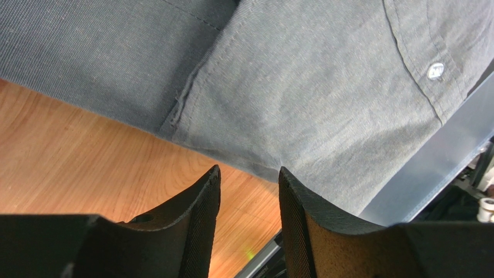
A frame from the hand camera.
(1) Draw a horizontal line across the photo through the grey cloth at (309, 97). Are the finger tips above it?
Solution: No.
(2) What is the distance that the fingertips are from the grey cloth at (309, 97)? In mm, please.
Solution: Approx. 57 mm.
